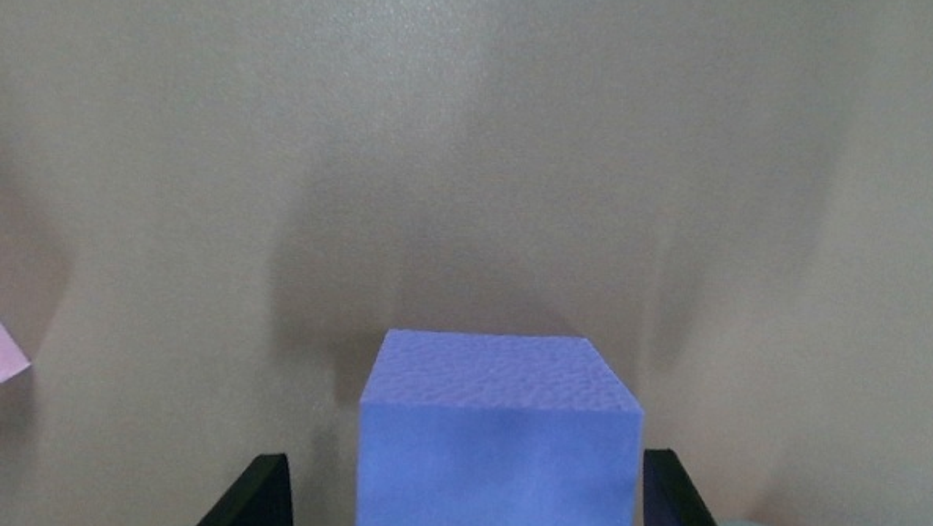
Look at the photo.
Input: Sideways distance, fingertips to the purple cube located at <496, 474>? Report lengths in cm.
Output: It's 0.8 cm to the right.
